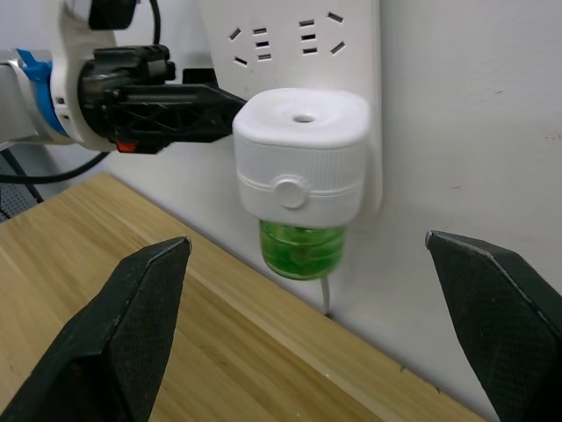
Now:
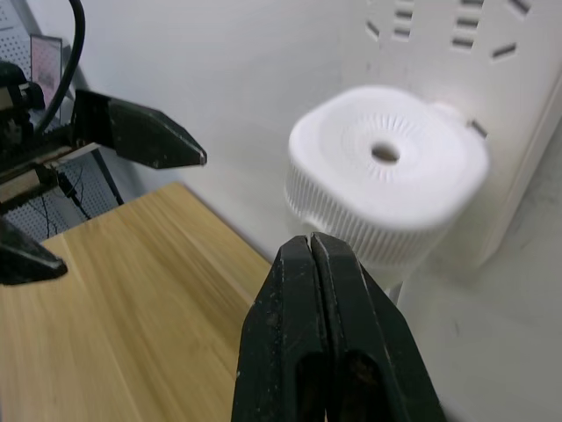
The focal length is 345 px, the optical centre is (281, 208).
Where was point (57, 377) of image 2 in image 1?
[11, 352]
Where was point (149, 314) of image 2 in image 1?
[93, 288]
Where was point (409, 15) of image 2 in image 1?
[266, 43]
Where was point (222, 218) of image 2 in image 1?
[152, 201]
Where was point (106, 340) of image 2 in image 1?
[55, 315]
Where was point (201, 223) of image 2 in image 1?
[132, 207]
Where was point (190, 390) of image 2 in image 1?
hidden
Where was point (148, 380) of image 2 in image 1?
hidden
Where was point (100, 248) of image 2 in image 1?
[33, 239]
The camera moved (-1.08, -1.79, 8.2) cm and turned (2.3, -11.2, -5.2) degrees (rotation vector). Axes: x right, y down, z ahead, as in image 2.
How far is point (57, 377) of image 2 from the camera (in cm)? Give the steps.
Same point in image 1: (11, 352)
Lens distortion: small
Without the rotation = (11, 352) rotated by (-2.3, 11.2, 5.2) degrees = (93, 330)
Shift in y = 330 - 377 = -47 px
Pixels from centre = 330 - 208 = 122 px
Depth = (focal length × move down - pixels from centre × move ahead) / shift = (345 × (-1.79) - 122 × 8.2) / (-47) = (-617.55 - 1000.4) / (-47) = -1617.95 / (-47) = 34.4 cm
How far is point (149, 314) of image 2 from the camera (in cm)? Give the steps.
Same point in image 1: (93, 288)
Lens distortion: small
Without the rotation = (93, 288) rotated by (-2.3, 11.2, 5.2) degrees = (165, 282)
Shift in y = 282 - 314 = -32 px
Pixels from centre = 282 - 208 = 74 px
Depth = (focal length × move down - pixels from centre × move ahead) / shift = (345 × (-1.79) - 74 × 8.2) / (-32) = (-617.55 - 606.8) / (-32) = -1224.35 / (-32) = 38.3 cm
